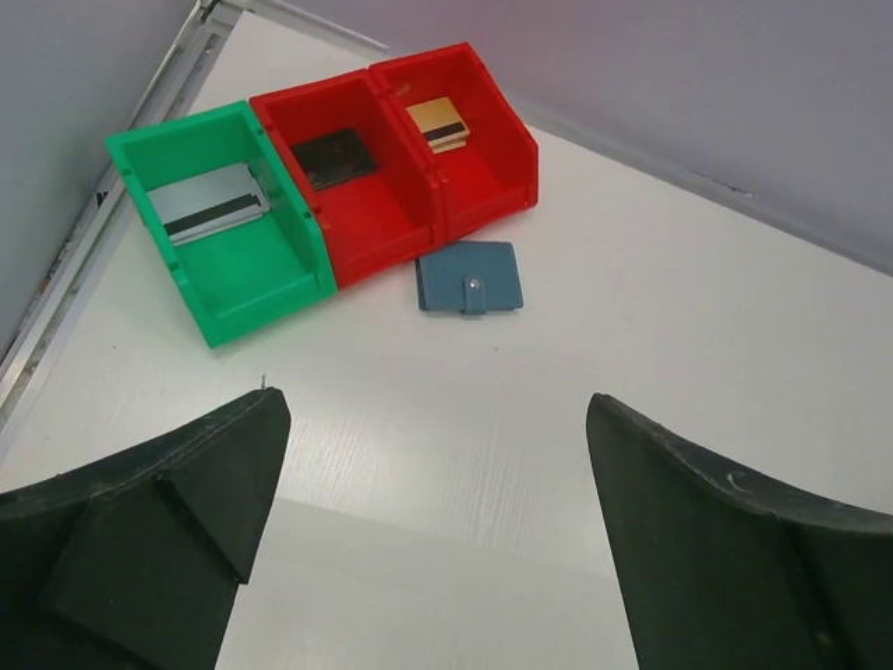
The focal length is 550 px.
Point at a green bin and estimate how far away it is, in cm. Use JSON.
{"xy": [265, 299], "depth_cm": 46.5}
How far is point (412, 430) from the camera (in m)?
0.508
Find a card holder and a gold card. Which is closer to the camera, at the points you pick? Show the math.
Card holder: at (468, 278), depth ≈ 55.1 cm
Gold card: at (438, 123), depth ≈ 61.2 cm
Comparison: 55.1 < 61.2
Closer: card holder
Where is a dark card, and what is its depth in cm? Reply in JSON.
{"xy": [335, 155], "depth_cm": 56.7}
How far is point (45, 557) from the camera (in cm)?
6.2
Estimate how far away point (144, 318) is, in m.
0.476
